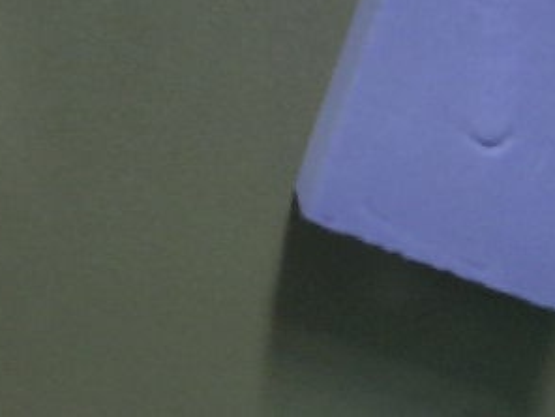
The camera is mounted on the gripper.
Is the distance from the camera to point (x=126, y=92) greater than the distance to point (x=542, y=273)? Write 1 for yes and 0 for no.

1

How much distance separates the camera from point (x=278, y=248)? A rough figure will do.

Roughly 18 cm

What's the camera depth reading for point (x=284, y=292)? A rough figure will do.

Roughly 19 cm

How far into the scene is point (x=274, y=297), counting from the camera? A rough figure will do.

Roughly 19 cm

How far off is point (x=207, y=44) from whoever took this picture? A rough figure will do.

Roughly 18 cm

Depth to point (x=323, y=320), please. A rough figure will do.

Roughly 19 cm

